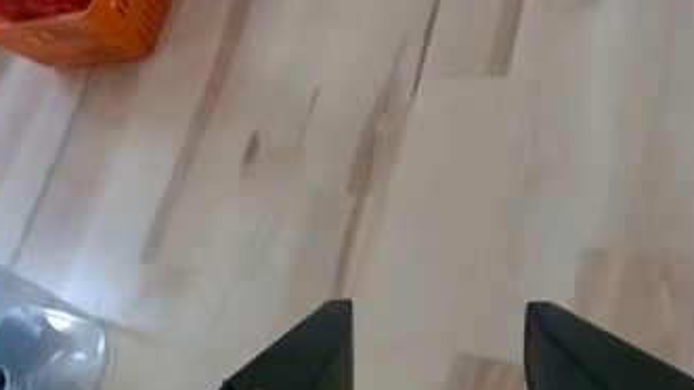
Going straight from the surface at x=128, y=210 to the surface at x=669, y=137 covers 27 centimetres.
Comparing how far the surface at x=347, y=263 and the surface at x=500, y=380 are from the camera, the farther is the surface at x=347, y=263.
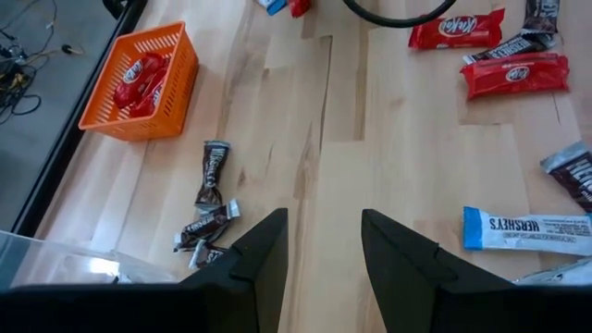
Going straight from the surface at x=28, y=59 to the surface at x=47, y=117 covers 93 centimetres.
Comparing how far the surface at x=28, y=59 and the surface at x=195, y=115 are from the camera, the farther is the surface at x=28, y=59.
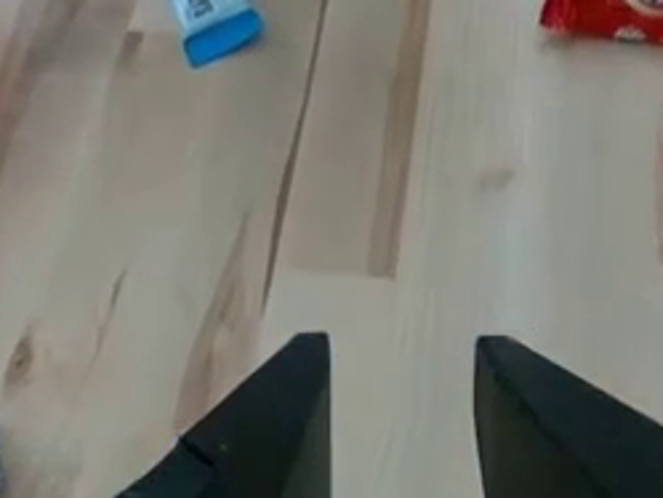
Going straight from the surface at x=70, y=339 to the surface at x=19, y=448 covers 4 centimetres.
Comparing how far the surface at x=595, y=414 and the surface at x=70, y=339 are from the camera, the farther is the surface at x=70, y=339.
